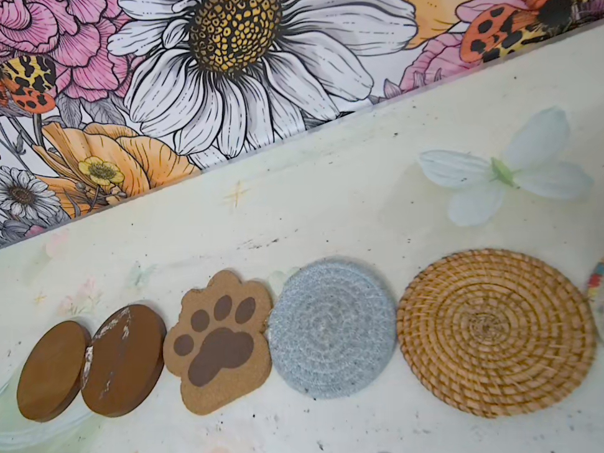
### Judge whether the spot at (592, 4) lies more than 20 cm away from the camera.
Yes.

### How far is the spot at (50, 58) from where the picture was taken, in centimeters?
42.4 cm.

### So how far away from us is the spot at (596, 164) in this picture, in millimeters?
334 mm.

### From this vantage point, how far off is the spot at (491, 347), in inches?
11.4 in.

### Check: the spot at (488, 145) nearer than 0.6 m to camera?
Yes.

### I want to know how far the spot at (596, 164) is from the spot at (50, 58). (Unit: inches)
19.8 in.

